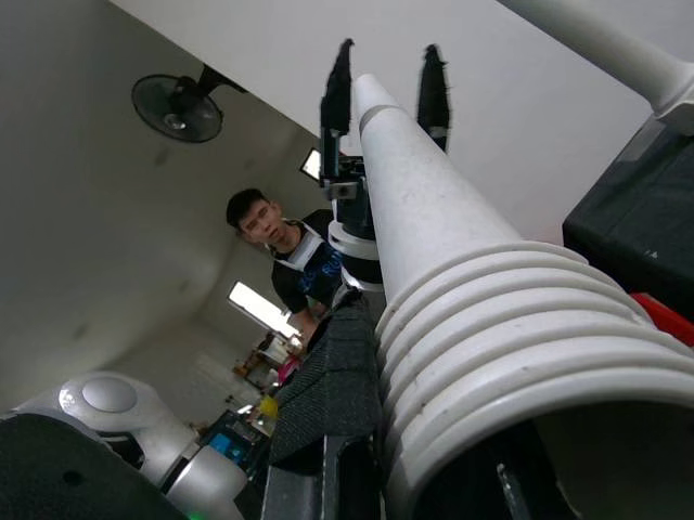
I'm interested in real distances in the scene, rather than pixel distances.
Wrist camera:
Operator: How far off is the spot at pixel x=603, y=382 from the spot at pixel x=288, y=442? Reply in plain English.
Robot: The 3D distance between the spot at pixel x=288, y=442 and the spot at pixel x=603, y=382 comes to 4.9 cm.
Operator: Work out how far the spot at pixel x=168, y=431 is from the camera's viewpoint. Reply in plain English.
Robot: As far as I can tell, the spot at pixel x=168, y=431 is 33.9 cm from the camera.
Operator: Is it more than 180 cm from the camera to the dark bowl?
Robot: I can't find the dark bowl in this picture.
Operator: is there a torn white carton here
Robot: no
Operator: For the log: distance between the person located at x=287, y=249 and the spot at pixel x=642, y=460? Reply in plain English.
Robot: A string stretched from the person located at x=287, y=249 to the spot at pixel x=642, y=460 would measure 120.1 cm.
